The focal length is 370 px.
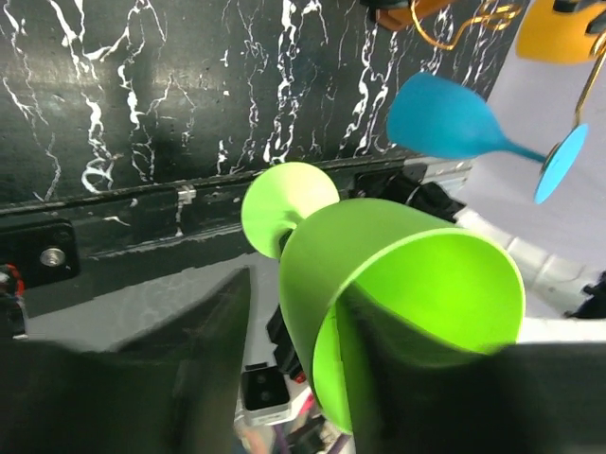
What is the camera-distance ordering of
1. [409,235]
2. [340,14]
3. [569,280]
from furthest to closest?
[569,280] > [340,14] > [409,235]

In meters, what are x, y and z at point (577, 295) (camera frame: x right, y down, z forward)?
(0.359, 0.084, 0.468)

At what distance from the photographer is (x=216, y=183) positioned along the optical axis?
44.6 centimetres

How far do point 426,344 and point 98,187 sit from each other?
1.207 ft

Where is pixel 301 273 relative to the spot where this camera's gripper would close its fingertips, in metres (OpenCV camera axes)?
(0.004, -0.003, -0.014)

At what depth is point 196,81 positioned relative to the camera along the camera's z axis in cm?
36.6

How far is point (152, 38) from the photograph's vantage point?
32.2 cm

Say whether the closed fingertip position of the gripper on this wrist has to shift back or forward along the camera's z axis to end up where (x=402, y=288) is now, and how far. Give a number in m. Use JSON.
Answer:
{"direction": "forward", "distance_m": 0.026}

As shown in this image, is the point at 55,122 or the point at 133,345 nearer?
the point at 133,345

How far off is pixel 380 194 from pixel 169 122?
1.303 feet

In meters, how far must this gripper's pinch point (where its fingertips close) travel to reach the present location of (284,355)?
0.180

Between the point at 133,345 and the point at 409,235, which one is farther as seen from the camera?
the point at 409,235

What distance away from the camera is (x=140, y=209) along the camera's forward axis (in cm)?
40.3

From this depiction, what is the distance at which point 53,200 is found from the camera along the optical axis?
344mm

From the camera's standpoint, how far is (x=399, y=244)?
4.32 inches

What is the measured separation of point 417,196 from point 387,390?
22.86 inches

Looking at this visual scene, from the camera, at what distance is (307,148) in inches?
19.98

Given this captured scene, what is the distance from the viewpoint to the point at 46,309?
0.396m

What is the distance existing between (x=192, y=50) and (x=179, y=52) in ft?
0.043

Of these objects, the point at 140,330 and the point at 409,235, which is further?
the point at 140,330

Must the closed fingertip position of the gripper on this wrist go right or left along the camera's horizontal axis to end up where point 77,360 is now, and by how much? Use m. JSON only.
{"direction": "left", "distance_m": 0.021}

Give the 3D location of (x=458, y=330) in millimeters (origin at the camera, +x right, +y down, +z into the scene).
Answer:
(67, 42, 153)

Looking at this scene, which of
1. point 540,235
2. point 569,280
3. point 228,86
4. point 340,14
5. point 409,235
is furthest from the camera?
point 540,235

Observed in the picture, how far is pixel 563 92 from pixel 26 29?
796mm

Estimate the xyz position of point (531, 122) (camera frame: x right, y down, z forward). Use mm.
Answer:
(459, -209, 715)

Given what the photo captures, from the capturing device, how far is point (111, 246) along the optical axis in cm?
40.5
